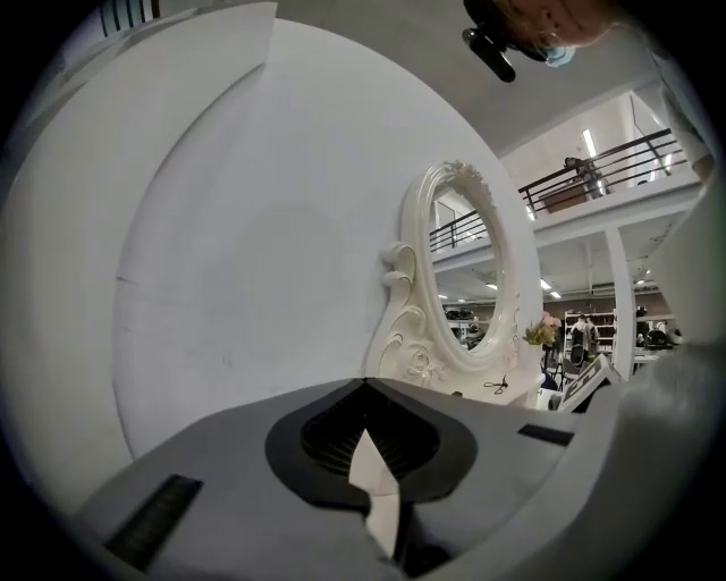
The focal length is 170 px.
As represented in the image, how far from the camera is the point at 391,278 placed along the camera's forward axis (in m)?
0.342

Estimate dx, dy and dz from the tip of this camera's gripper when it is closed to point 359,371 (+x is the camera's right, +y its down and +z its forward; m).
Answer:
(-0.016, 0.108, 0.207)

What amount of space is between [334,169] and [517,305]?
0.803 meters

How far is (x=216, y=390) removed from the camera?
0.212 metres

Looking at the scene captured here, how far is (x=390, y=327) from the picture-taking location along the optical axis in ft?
1.032

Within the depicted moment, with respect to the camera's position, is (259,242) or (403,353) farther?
(403,353)

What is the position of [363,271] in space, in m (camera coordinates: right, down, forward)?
(0.000, -0.037, 0.349)

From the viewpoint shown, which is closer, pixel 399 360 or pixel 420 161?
pixel 399 360

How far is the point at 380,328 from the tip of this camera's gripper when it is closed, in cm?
22.1

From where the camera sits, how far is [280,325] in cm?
27.5

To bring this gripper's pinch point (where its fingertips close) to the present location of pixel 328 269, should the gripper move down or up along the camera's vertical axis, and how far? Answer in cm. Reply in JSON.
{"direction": "up", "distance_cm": 9.2}

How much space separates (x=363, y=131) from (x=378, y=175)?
17.6cm

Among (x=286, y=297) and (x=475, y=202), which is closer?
(x=286, y=297)

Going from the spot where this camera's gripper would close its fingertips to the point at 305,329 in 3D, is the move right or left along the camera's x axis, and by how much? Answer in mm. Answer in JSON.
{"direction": "left", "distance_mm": 110}

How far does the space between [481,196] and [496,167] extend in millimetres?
728

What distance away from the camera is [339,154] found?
35.7 centimetres

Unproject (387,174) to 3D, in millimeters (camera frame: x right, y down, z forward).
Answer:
(65, -313, 408)

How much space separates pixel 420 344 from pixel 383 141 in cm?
57.6

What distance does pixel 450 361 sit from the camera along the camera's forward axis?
36.3 centimetres

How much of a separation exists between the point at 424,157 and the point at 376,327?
23.29 inches

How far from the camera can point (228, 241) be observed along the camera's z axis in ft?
0.820

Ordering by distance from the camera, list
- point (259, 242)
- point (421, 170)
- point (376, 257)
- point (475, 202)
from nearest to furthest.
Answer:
point (259, 242)
point (376, 257)
point (421, 170)
point (475, 202)

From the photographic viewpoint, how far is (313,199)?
1.055 ft

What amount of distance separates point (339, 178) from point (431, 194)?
23.8 centimetres

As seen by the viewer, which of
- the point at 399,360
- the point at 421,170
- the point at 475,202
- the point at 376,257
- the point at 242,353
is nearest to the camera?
the point at 242,353

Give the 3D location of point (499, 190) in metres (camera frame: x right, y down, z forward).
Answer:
(0.817, -0.599, 0.777)

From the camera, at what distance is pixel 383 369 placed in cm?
29.6
